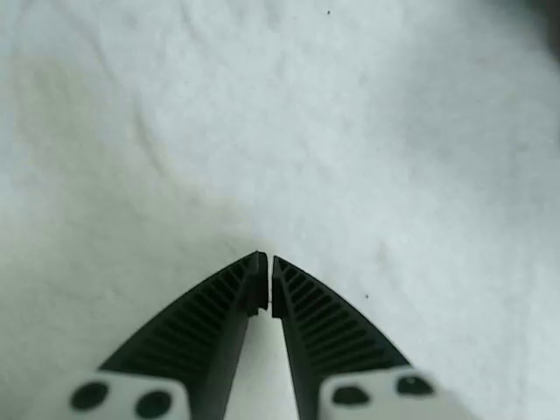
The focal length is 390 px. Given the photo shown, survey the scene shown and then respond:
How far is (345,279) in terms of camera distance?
135mm

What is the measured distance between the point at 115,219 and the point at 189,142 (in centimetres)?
3.7

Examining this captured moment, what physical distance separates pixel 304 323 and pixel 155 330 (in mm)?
36

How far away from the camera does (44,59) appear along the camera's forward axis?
0.466 feet

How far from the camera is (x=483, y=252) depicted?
5.33 inches

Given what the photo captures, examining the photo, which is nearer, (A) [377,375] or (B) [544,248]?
(A) [377,375]

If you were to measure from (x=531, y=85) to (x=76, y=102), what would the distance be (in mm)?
161

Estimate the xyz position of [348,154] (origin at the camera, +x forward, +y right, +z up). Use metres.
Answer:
(0.138, 0.021, 0.020)

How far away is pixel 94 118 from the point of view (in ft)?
0.460

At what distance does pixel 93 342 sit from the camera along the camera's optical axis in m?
0.134

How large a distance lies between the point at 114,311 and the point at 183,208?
4.2cm

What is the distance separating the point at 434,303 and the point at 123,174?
0.380 ft

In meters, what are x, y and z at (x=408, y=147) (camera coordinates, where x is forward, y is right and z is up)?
(0.138, 0.042, 0.022)

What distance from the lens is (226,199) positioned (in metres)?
0.138

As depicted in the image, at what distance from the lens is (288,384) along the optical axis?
0.436ft

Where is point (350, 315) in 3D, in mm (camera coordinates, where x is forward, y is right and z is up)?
(100, 16, -27)

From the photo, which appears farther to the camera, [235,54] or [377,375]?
[235,54]

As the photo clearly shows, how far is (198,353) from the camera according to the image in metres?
0.088

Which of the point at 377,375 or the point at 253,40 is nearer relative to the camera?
the point at 377,375

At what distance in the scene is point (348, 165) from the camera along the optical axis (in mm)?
138
